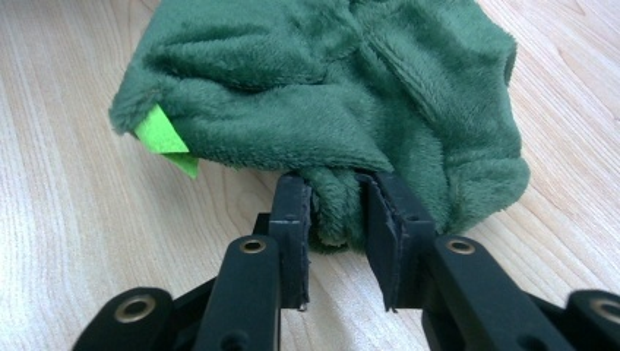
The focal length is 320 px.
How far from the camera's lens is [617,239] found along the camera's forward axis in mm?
154

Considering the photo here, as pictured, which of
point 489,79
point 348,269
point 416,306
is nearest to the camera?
point 416,306

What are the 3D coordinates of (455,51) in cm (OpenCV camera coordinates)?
(5.4, -4.6, 11.6)

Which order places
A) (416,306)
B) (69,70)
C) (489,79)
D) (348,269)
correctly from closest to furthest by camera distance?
(416,306) → (489,79) → (348,269) → (69,70)

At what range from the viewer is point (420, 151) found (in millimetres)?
113

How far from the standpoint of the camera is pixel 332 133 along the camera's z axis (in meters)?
0.09

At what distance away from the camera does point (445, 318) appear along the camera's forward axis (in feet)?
0.21

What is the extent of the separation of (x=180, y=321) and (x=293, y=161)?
48 mm

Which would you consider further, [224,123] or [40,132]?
[40,132]

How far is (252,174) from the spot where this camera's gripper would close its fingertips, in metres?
0.05

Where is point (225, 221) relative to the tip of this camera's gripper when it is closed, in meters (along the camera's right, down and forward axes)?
(-0.045, 0.011, 0.025)

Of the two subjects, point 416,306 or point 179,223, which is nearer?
point 416,306

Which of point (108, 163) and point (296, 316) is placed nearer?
point (296, 316)

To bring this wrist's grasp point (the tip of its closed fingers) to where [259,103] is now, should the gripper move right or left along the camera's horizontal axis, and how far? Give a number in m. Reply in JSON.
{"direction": "left", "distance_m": 0.023}

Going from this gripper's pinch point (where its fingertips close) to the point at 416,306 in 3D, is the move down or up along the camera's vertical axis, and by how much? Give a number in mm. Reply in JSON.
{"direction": "down", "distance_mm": 24}

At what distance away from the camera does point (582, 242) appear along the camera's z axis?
0.15m

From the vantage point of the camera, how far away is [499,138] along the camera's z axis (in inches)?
4.53

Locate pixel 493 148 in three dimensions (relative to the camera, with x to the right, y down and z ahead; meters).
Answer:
(0.067, -0.010, 0.115)

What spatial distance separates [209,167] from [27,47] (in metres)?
0.12

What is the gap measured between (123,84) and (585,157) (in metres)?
0.22

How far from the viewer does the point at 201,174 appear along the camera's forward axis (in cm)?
14.5

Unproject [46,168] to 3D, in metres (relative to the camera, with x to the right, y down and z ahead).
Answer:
(-0.116, -0.003, 0.139)

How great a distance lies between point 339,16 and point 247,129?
0.07 meters

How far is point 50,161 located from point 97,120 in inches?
1.06

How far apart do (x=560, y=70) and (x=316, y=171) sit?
0.674ft

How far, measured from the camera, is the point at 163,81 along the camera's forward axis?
0.09 metres

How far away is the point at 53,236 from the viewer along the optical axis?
127 mm
